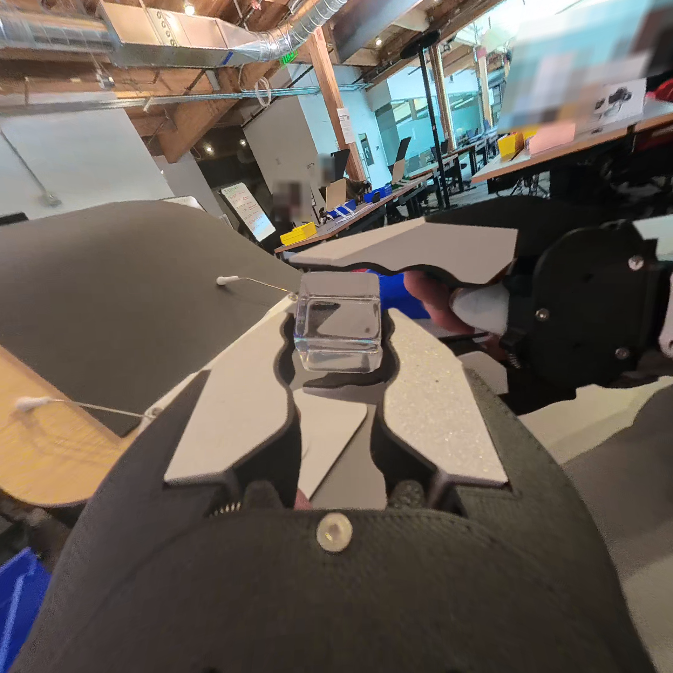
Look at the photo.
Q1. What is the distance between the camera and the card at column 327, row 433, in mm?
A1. 377

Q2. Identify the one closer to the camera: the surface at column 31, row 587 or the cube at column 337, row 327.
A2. cube at column 337, row 327

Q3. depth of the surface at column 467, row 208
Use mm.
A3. 121

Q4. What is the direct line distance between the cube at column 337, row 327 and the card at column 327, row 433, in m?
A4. 0.289

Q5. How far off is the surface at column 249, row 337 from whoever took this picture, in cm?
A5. 10.5

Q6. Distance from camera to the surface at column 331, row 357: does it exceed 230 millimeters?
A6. No.

